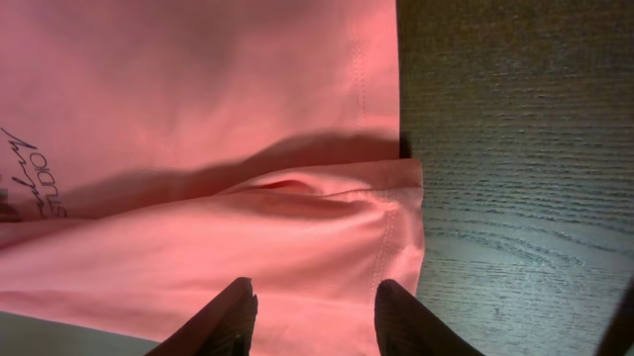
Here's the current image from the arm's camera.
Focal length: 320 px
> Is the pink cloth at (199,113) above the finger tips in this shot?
yes
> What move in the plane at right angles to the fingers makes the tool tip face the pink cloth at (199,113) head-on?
58 mm to the left, then 33 mm up
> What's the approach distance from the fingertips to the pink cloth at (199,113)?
87 mm
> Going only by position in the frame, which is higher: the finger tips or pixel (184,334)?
the finger tips
